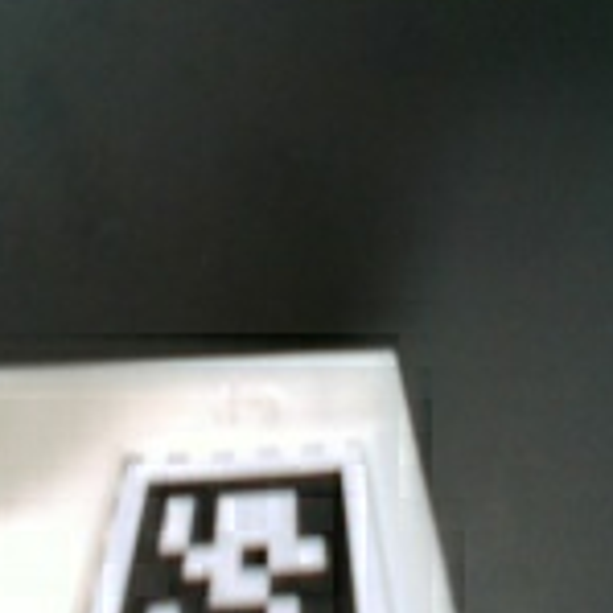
The camera is separated from the surface at 67,364 by 10.8 cm.
Relative to the camera, the surface at 532,22 sits at a depth of 10.1 cm.
The image puts the surface at 191,199 at a depth of 10.4 cm.
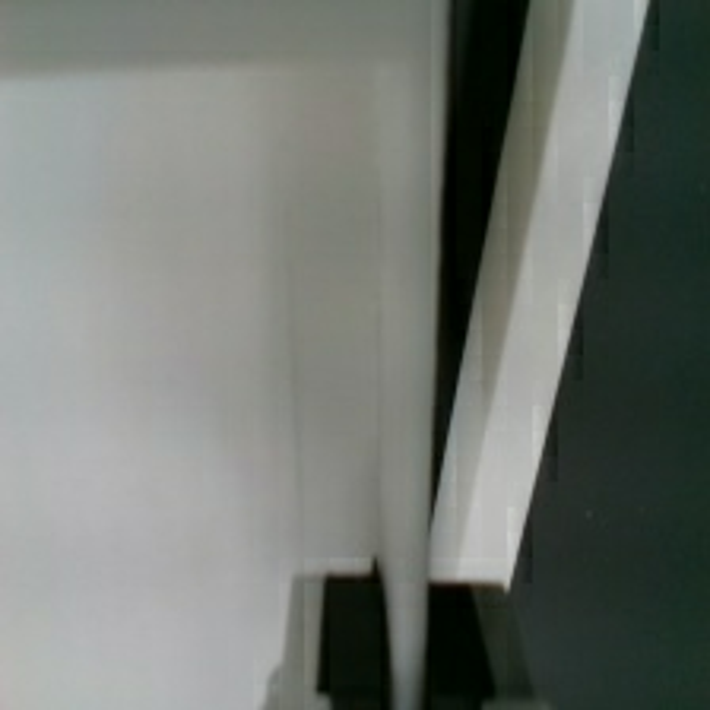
The camera is separated from the surface at 448,194 by 15.7 cm.
Relative to the camera, the surface at 626,122 sits at a depth of 17.4 cm.
The image puts the surface at 660,467 at a depth of 21.1 cm.
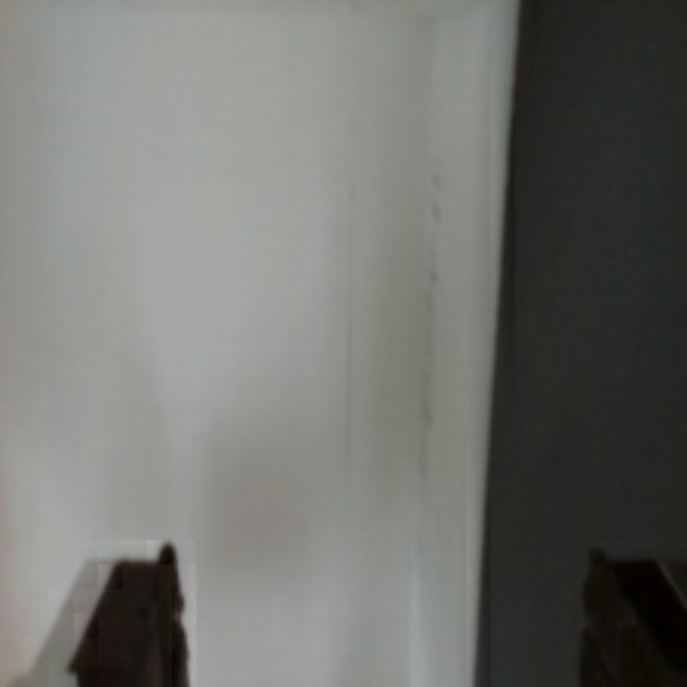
The camera is separated from the surface at 216,96 by 17.0 cm.
Relative to the camera, the surface at 44,262 sits at a depth of 17.6 cm.
The image puts the surface at 228,283 at a depth of 18.1 cm.
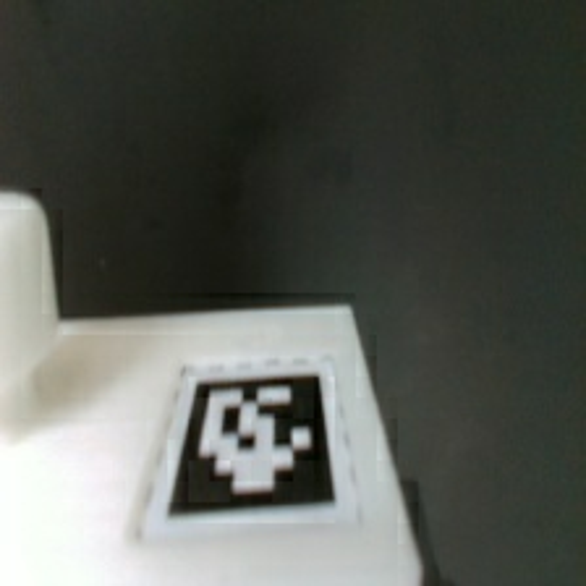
The camera is separated from the surface at 456,469 by 15.2 cm.
Relative to the camera, the surface at 440,461 sits at a depth of 15.1 cm.
The image puts the surface at 446,134 at a depth of 12.5 cm.
